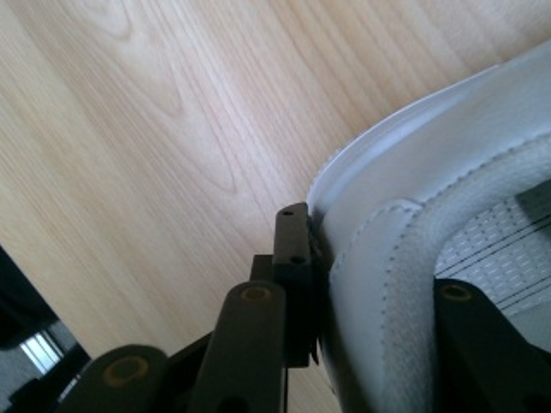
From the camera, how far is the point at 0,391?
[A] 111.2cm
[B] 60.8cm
[A] 111.2cm
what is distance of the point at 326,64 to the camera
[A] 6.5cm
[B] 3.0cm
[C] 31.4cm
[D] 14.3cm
[D] 14.3cm
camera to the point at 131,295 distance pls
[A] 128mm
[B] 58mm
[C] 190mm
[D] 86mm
[C] 190mm
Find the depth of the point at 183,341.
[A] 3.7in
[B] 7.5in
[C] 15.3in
[B] 7.5in
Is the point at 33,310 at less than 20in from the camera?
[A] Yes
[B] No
[A] Yes
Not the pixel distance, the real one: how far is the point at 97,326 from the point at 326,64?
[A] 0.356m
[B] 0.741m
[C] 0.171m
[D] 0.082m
[C] 0.171m
